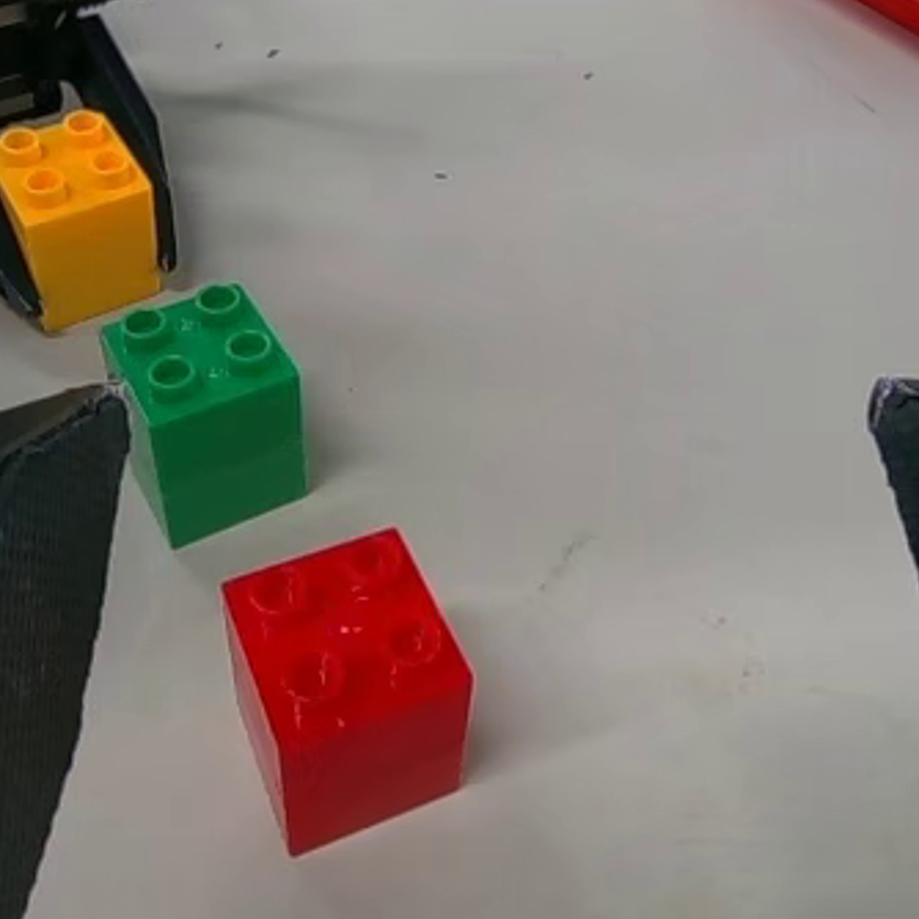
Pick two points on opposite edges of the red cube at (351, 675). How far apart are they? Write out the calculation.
Physical size ≈ 4.5 cm
Opposite edges: (311, 554), (398, 816)
Size in the image = √((398 - 311)² + (816 - 554)²) = 276 px
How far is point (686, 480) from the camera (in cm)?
23.4
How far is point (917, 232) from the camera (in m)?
0.311
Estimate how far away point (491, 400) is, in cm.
25.0
